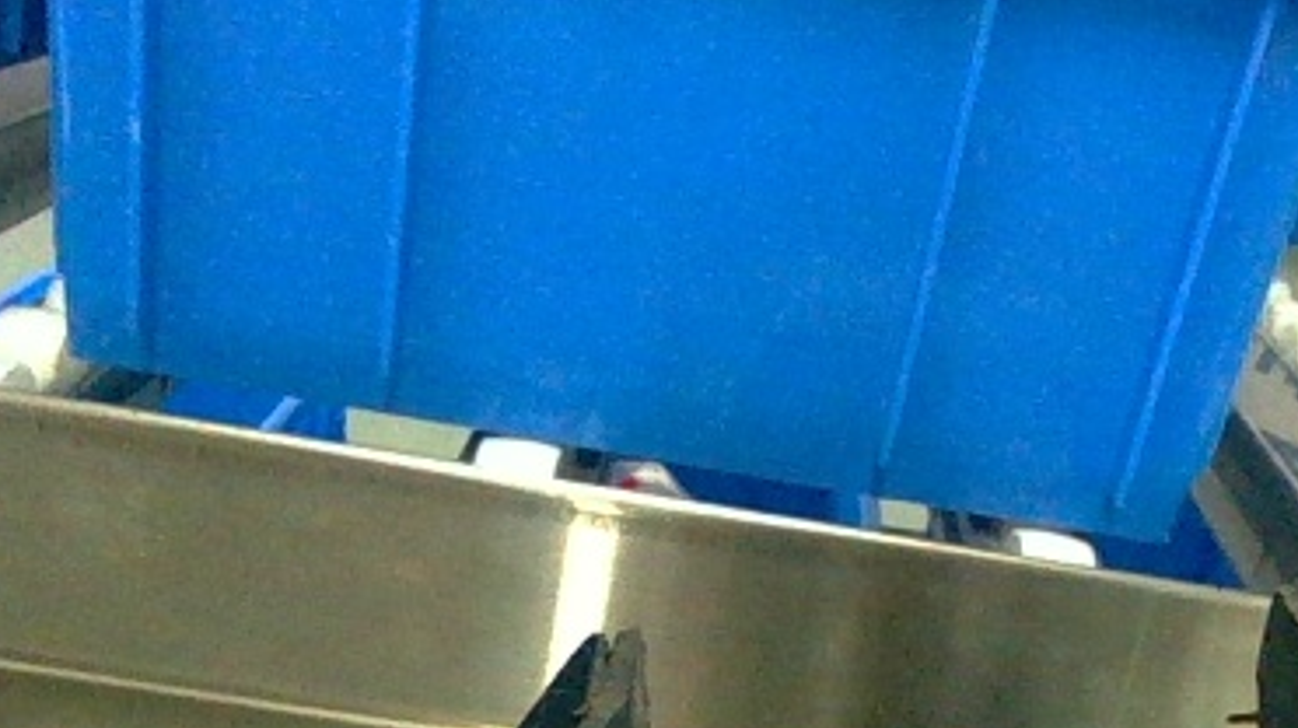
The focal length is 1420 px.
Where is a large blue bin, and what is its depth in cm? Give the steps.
Pixel: (802, 155)
Edges: (59, 16), (1279, 246)
Apparent span = √((1279 − 59)² + (246 − 16)²) = 1241 px
Actual span ≈ 30.1 cm
Depth = focal length × actual span / apparent span = 1420 × 30.1 / 1241 = 34.4 cm
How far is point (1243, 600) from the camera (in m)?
0.34
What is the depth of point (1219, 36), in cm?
33.6
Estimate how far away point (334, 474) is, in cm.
31.1
